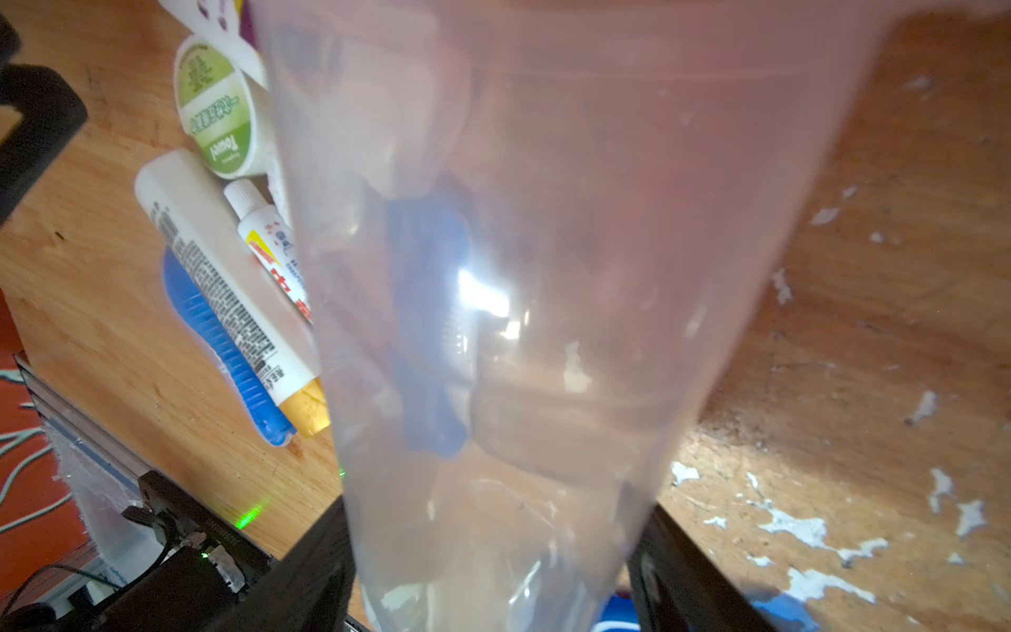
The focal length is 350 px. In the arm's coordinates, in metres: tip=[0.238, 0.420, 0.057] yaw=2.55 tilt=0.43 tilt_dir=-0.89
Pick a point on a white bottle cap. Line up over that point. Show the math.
White bottle cap: at (244, 196)
Where the gripper would land: (541, 421)
Gap right in the image ≈ -0.117 m
Gap up in the image ≈ 0.072 m
Image right, in the arm's axes = (cos(yaw), sin(yaw)) = (cos(2.55), sin(2.55)) = (-0.830, 0.558)
Image up, in the arm's axes = (-sin(yaw), cos(yaw)) = (-0.558, -0.830)
Move = gap right · image right + gap up · image up = -0.117 · (-0.830, 0.558) + 0.072 · (-0.558, -0.830) = (0.057, -0.125) m
Goal = tip + move = (0.238, 0.420) + (0.057, -0.125) = (0.295, 0.295) m
Length of the move = √(0.057² + (-0.125)²) = 0.137 m
Lined up before moving (within 0.02 m)? 0.137 ≥ 0.02, so no
